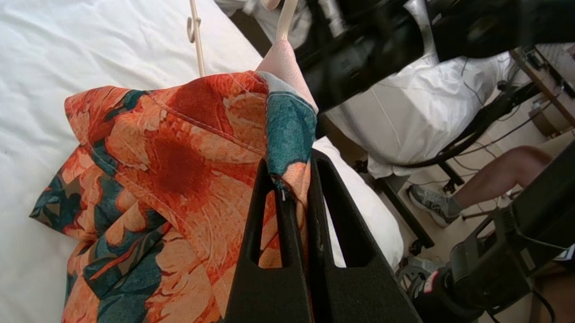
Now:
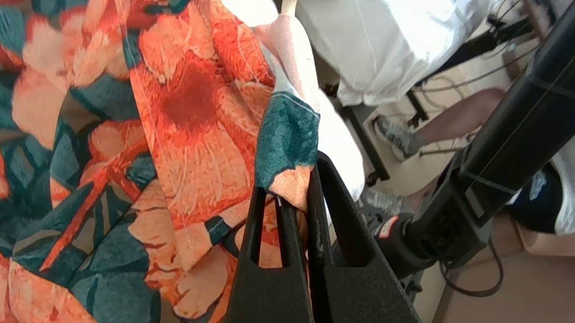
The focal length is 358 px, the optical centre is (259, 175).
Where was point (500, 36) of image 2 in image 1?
[514, 98]
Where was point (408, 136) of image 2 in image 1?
[445, 201]
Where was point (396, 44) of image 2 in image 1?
[414, 119]
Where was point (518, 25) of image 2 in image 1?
[527, 88]
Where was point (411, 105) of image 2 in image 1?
[444, 172]
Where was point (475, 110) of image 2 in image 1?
[508, 169]
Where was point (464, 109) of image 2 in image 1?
[496, 169]
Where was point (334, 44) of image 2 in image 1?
[358, 125]
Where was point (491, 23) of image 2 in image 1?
[501, 89]
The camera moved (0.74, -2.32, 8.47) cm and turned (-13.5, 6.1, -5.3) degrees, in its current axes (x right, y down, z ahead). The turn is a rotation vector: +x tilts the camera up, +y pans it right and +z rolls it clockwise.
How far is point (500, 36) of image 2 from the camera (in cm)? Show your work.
Same point in image 1: (514, 98)
Lens distortion: small
Without the rotation = (514, 98) rotated by (13.5, -6.1, 5.3) degrees = (486, 36)
Parallax in x = 486 - 500 = -14 px
Pixels from centre = 486 - 259 = 227 px
Depth = (focal length * move right - pixels from centre * move ahead) / parallax = (358 * 0.74 - 227 * 8.47) / (-14) = (264.92 - 1922.69) / (-14) = -1657.77 / (-14) = 118.4 cm
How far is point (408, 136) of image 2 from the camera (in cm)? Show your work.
Same point in image 1: (445, 201)
Lens distortion: small
Without the rotation = (445, 201) rotated by (13.5, -6.1, 5.3) degrees = (401, 132)
Parallax in x = 401 - 408 = -7 px, too small to triangulate
Depth by eye ~ 165.2 cm
